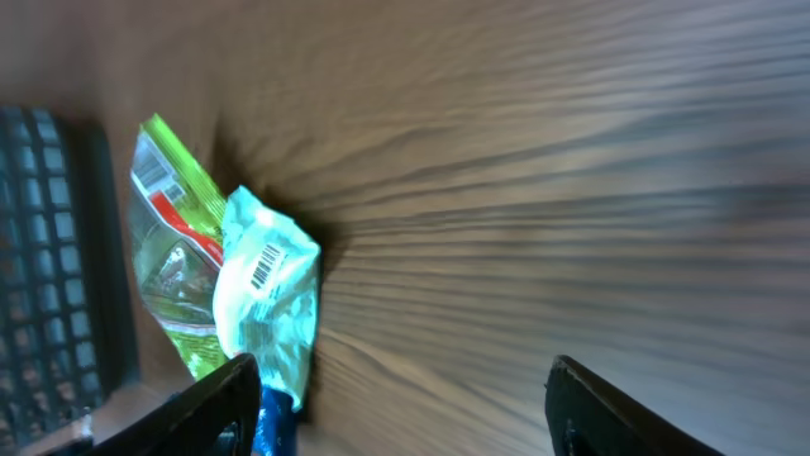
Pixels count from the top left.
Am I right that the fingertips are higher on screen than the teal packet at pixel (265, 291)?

No

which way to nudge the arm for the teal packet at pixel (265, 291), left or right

Left

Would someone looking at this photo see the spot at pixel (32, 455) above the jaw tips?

No

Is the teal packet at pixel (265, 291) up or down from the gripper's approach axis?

Down

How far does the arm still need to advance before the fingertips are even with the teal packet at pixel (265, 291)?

Around 12.4 centimetres

